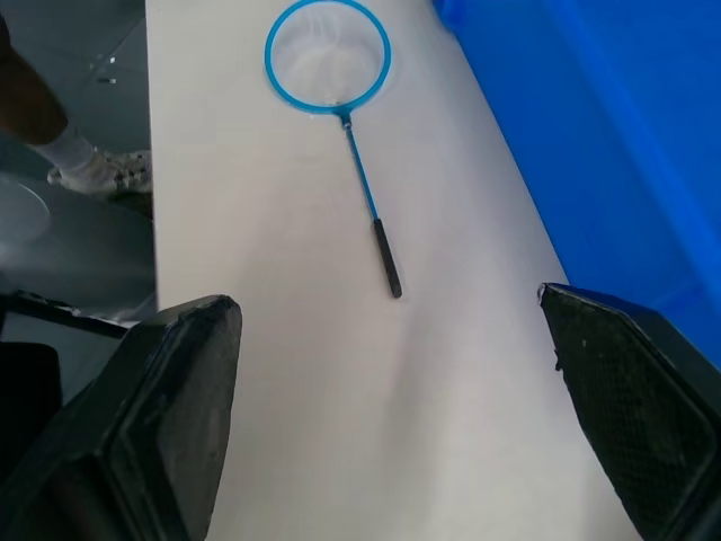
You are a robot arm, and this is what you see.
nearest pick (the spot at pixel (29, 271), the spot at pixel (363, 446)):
spot at pixel (363, 446)
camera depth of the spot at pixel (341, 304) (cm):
21.1
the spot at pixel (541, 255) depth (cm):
21.8
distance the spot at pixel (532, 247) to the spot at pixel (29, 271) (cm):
33.3
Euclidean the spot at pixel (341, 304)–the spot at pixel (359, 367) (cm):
3.1
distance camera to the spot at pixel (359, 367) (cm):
19.9
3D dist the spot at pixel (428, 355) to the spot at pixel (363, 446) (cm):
4.8
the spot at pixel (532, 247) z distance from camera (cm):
21.9
